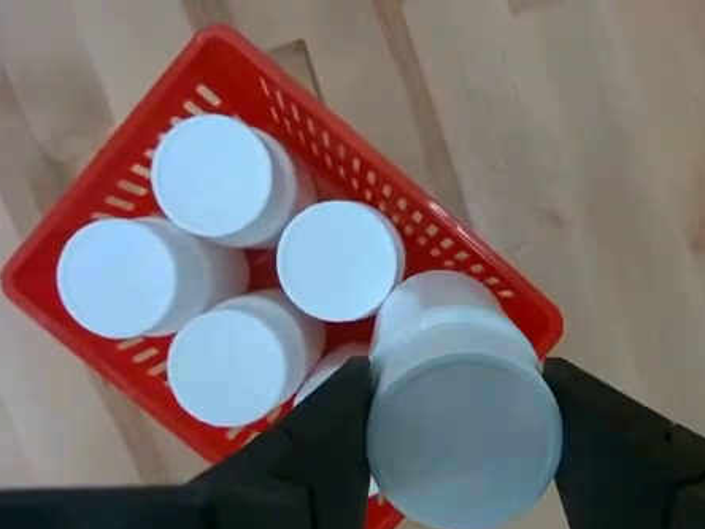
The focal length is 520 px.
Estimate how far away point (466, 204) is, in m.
0.223
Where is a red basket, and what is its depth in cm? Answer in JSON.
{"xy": [42, 253], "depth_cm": 16.4}
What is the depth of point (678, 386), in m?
0.230
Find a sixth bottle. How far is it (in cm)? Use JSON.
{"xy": [458, 404], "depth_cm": 9.0}
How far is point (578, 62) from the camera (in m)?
0.221
